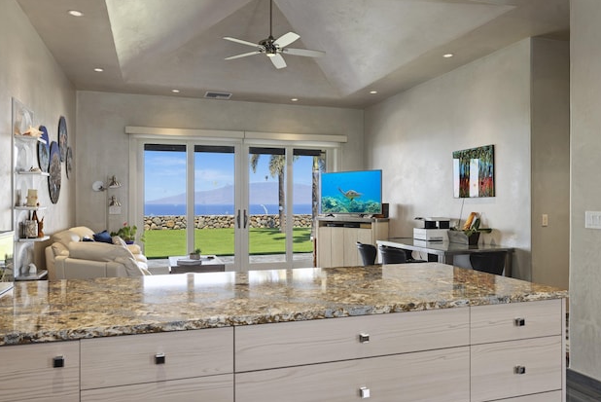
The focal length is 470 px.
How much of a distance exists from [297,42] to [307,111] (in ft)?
4.41

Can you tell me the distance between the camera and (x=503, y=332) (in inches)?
71.8

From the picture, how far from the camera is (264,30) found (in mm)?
6390

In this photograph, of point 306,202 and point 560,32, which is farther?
point 306,202

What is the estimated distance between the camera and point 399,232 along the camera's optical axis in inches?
267

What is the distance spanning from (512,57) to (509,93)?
13.8 inches

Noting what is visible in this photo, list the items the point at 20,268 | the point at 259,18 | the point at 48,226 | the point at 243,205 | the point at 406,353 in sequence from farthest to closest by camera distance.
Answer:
the point at 243,205 > the point at 259,18 > the point at 48,226 > the point at 20,268 > the point at 406,353

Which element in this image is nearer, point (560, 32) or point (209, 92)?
point (560, 32)

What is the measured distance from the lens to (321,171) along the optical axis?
26.0 ft

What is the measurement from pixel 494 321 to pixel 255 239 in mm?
5900

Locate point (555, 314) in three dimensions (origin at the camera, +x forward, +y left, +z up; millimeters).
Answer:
(1898, -1025, -457)

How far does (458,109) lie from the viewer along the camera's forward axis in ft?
18.0

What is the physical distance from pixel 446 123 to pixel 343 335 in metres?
4.61

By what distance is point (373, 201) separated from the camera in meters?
6.74

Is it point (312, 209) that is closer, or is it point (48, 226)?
point (48, 226)

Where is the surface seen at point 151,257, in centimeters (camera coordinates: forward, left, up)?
(709, 223, -84)

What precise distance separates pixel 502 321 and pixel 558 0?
302 cm

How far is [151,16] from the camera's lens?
4.56 metres

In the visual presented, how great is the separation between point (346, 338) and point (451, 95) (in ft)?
15.3

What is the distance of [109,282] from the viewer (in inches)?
81.4

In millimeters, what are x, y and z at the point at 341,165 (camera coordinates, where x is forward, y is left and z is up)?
(7815, -682, 577)

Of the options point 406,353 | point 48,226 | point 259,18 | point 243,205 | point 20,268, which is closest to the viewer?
point 406,353

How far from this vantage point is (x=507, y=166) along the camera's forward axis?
472cm
